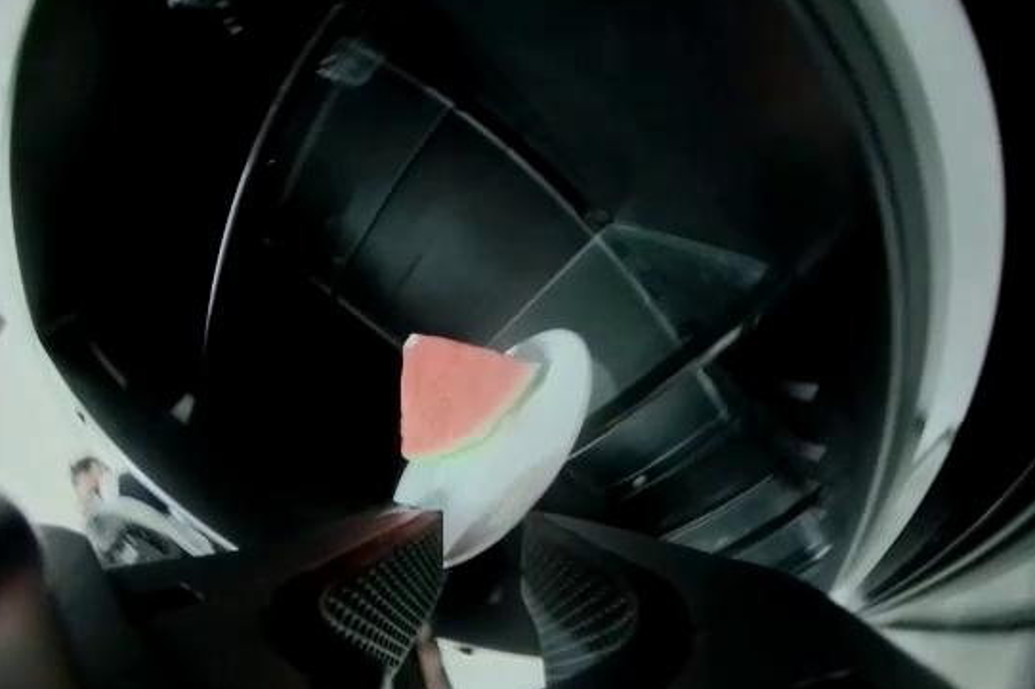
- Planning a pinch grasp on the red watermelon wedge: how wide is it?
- Roughly 6.1 cm.
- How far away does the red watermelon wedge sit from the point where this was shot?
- Roughly 14.9 cm.
